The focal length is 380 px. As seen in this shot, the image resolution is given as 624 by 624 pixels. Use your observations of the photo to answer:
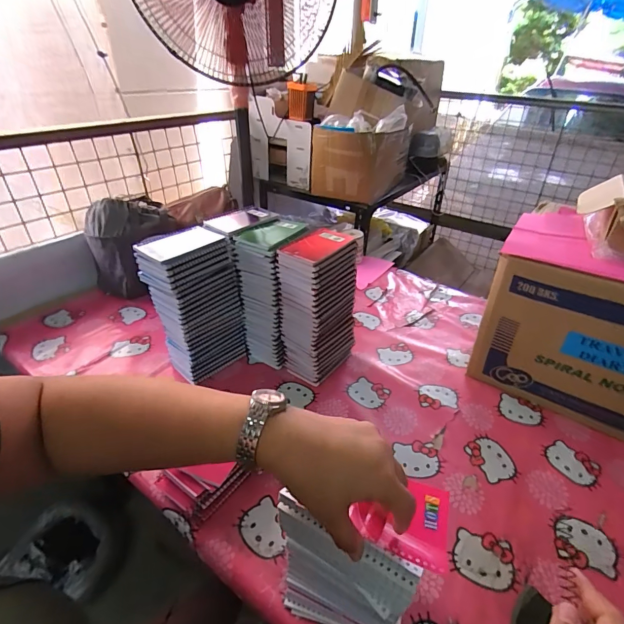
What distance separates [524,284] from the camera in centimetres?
62.8

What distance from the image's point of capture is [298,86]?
119.8 cm

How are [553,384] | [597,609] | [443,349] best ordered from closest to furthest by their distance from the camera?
1. [597,609]
2. [553,384]
3. [443,349]

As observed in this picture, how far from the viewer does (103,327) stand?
939mm

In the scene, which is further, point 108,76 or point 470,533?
point 108,76

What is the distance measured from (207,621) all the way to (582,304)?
721 mm

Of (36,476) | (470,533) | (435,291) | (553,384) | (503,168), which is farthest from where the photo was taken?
(503,168)

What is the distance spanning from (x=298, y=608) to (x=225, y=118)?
1.35m

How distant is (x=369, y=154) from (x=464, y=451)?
881 mm

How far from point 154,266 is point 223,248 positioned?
122 mm

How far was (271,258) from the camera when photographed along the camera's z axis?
67.5 centimetres

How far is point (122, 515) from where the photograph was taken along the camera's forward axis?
1187 mm

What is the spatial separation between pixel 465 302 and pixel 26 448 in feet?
3.23

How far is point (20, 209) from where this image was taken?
0.91m

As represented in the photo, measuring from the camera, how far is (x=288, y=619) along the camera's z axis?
44.7 centimetres

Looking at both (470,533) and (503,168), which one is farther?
(503,168)

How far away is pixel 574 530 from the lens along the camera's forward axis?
1.723 feet

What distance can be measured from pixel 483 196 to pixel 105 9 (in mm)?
2223

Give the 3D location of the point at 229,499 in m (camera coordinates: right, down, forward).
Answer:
(-0.122, 0.282, 0.565)

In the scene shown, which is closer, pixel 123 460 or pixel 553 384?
pixel 123 460

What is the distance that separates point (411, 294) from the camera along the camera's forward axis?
3.551ft

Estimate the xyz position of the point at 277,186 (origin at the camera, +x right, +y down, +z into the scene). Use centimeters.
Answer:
(-12.2, -45.2, 137.3)

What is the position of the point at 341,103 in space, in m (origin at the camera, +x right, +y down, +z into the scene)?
(0.098, -0.671, 1.218)
